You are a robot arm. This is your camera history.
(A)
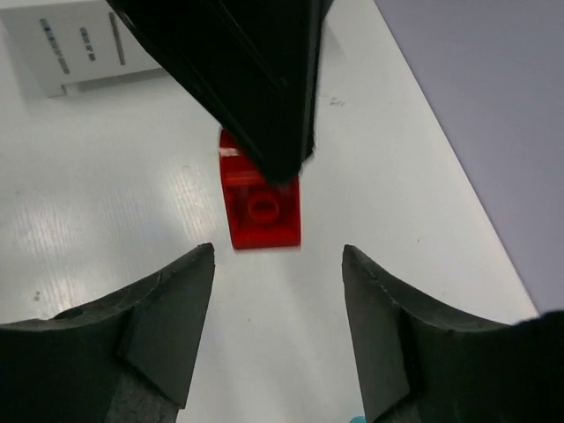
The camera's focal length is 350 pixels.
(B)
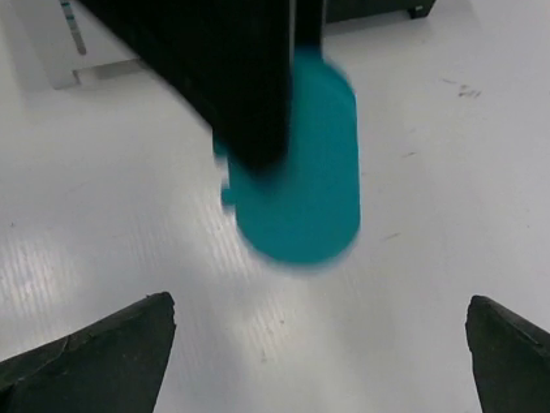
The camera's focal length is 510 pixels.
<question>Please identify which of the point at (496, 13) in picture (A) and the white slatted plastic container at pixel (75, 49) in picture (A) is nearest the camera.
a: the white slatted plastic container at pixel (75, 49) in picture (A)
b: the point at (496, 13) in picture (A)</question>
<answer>a</answer>
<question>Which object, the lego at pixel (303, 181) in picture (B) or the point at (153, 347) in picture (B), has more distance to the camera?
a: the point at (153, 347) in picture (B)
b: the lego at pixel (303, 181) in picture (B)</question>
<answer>b</answer>
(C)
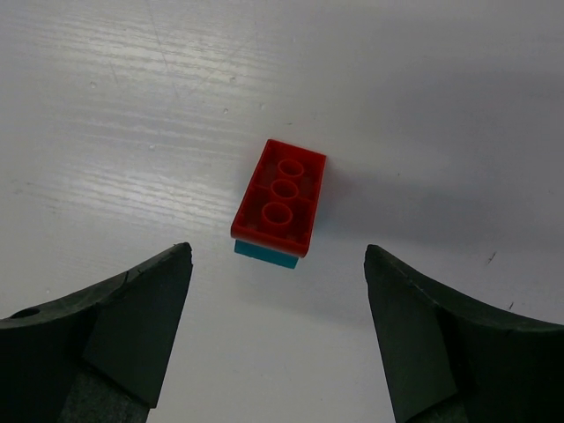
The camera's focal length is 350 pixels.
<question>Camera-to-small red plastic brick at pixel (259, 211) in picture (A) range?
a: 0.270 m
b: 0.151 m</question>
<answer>b</answer>
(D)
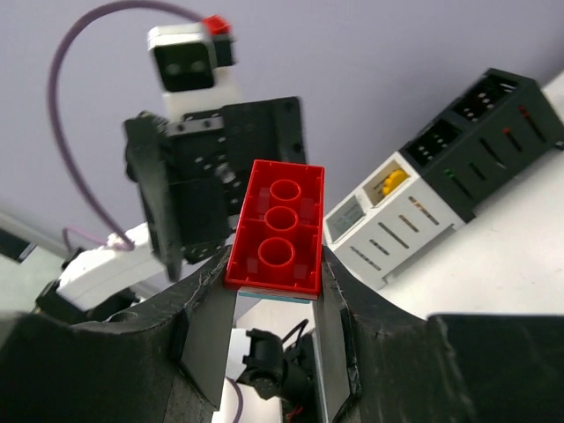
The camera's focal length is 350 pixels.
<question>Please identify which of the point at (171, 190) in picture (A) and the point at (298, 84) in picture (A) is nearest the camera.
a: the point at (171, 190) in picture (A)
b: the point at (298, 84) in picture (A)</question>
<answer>b</answer>
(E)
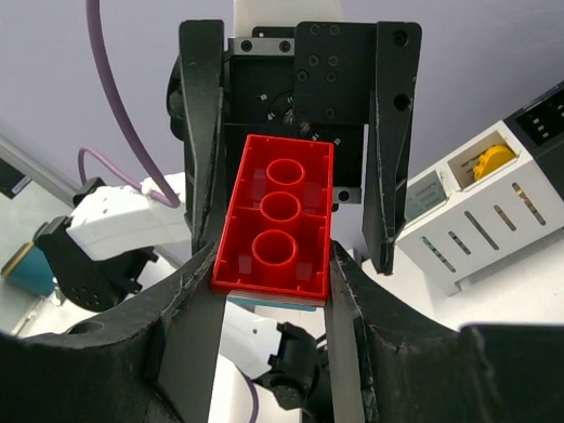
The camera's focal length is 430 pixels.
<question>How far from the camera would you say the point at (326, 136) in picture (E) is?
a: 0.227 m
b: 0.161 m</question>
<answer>a</answer>
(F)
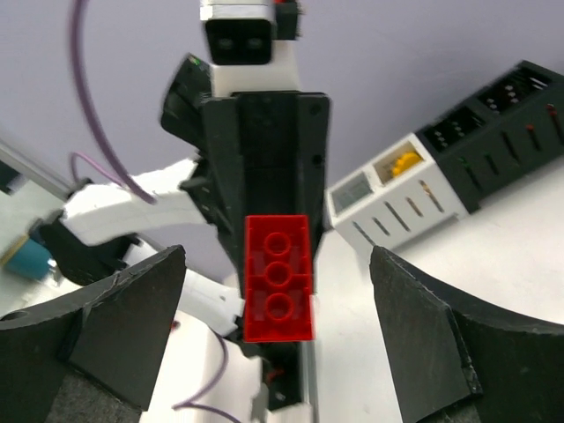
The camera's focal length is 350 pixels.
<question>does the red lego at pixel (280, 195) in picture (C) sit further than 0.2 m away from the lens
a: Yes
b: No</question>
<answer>b</answer>
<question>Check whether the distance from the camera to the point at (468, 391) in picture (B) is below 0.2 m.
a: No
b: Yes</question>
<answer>a</answer>
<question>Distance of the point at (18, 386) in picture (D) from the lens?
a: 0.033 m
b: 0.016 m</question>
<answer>a</answer>
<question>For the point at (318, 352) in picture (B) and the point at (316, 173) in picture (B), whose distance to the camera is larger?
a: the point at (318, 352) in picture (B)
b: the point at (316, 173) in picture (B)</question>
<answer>a</answer>
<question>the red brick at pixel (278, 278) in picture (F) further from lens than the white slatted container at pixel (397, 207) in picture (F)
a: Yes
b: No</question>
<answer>b</answer>
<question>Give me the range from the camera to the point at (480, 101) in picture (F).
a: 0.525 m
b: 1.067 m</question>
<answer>a</answer>
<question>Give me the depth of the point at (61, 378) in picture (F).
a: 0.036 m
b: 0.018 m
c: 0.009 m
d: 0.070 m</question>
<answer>d</answer>
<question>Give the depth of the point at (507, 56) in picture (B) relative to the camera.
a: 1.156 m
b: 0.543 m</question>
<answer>b</answer>
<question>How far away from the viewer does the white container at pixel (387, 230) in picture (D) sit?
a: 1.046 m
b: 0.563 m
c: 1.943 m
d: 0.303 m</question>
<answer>b</answer>
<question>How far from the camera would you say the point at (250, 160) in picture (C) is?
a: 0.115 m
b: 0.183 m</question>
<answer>b</answer>
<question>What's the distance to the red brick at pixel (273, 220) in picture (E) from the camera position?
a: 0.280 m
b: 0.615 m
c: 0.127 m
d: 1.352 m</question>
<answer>c</answer>
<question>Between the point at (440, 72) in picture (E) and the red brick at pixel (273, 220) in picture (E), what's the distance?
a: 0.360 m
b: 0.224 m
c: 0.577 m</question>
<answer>c</answer>
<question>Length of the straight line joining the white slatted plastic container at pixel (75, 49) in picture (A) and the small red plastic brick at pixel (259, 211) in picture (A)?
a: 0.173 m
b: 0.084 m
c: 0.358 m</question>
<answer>c</answer>
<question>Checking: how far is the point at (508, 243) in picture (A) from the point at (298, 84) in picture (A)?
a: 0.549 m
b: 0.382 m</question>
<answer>a</answer>
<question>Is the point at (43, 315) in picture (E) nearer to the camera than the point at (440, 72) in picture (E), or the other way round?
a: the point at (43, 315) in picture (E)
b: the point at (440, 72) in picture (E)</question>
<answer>b</answer>
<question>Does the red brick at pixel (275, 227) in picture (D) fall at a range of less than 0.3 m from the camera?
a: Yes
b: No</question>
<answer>a</answer>
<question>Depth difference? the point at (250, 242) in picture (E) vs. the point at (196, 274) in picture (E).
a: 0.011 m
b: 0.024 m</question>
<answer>b</answer>
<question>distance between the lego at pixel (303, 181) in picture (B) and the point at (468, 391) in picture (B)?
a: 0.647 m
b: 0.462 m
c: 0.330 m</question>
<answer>c</answer>
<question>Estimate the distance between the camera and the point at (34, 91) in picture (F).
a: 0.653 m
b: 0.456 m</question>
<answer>a</answer>
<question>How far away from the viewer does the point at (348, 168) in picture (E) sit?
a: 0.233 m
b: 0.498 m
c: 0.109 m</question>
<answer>a</answer>
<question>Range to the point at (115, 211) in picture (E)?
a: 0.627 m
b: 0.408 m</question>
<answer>b</answer>
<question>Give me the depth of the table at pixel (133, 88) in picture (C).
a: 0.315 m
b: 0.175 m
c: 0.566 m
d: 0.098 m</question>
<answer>b</answer>
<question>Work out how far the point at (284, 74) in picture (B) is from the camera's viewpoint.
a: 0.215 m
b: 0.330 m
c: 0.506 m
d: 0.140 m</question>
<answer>d</answer>
